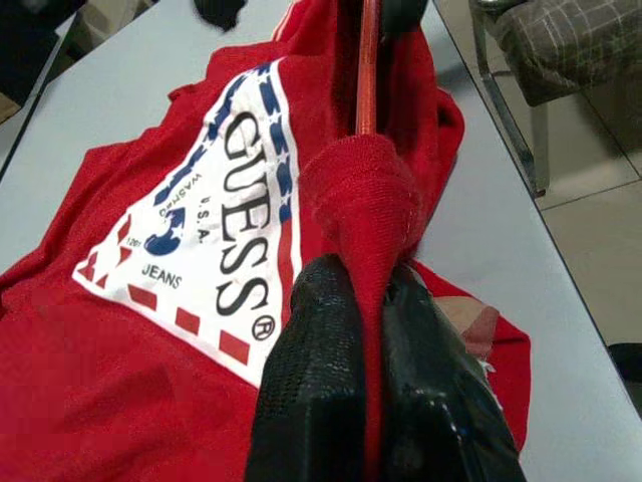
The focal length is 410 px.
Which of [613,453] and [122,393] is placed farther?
[122,393]

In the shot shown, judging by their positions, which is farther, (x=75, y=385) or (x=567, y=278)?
(x=75, y=385)

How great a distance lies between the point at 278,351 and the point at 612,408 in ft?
0.572

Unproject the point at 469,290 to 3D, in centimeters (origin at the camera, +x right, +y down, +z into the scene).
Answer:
(7.8, 2.6, 21.5)

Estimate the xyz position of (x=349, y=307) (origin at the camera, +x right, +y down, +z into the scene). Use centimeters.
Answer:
(0.4, 1.1, 6.6)

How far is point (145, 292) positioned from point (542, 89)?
2.307ft

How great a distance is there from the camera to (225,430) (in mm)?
200

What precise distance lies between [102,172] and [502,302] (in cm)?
40.6

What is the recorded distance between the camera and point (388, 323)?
6.6cm

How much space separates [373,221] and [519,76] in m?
0.766

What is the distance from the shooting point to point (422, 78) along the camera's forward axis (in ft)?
0.792

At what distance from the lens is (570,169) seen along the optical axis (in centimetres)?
96.8

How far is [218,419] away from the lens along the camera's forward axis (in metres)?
0.201

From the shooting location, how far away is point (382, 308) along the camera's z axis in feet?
0.228

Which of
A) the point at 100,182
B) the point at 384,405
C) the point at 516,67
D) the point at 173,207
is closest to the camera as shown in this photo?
the point at 384,405

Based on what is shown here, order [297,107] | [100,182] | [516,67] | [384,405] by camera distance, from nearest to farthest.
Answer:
[384,405] < [297,107] < [100,182] < [516,67]

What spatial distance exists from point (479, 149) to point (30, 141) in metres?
0.771

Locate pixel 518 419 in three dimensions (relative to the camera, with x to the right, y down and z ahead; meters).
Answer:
(0.086, 0.078, 0.177)

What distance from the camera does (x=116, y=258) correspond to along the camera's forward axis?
0.314 m

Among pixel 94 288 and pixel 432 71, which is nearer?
pixel 432 71

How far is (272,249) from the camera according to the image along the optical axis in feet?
0.808

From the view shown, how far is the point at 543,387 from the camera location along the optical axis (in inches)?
7.18
